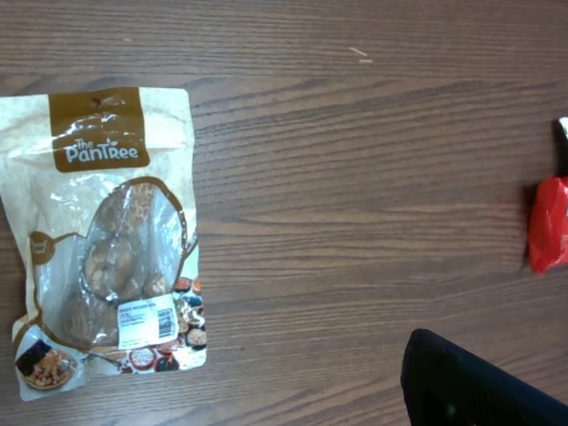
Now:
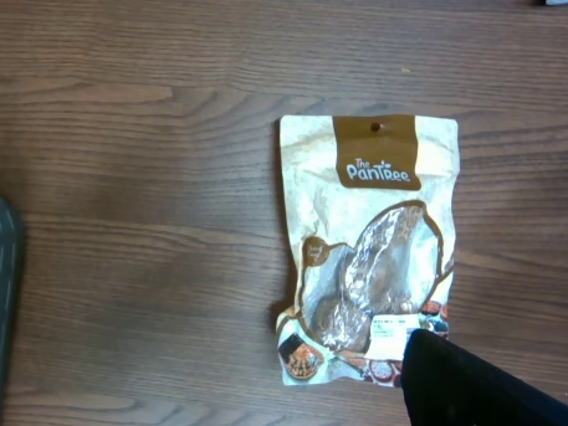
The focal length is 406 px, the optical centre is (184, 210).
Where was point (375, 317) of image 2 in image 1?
[122, 305]
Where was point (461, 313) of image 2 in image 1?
[218, 283]
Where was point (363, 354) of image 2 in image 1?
[116, 346]
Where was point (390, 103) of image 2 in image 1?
[117, 76]
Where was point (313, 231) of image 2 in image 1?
[35, 225]
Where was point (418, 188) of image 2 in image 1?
[146, 163]
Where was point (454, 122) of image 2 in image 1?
[183, 91]
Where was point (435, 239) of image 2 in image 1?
[177, 213]
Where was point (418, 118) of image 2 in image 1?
[142, 90]
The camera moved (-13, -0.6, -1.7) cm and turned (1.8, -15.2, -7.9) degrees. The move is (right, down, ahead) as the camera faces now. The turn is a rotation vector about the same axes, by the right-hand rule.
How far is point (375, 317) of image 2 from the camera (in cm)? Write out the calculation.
Match in image 1: (122, 305)
Lens distortion: small
With the camera's turn undone = (122, 305) rotated by (-1.8, 15.2, 7.9) degrees = (217, 316)
Parallax in x = 217 - 375 = -158 px
Pixels from centre = 217 - 184 = 33 px
Depth = (focal length × move right - pixels from centre × move ahead) / parallax = (406 × (-13) - 33 × (-1.7)) / (-158) = (-5278 - (-56.1)) / (-158) = -5221.9 / (-158) = 33.0 cm
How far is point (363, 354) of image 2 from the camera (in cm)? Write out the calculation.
Match in image 1: (116, 346)
Lens distortion: small
With the camera's turn undone = (116, 346) rotated by (-1.8, 15.2, 7.9) degrees = (205, 355)
Parallax in x = 205 - 363 = -158 px
Pixels from centre = 205 - 184 = 21 px
Depth = (focal length × move right - pixels from centre × move ahead) / parallax = (406 × (-13) - 21 × (-1.7)) / (-158) = (-5278 - (-35.7)) / (-158) = -5242.3 / (-158) = 33.2 cm
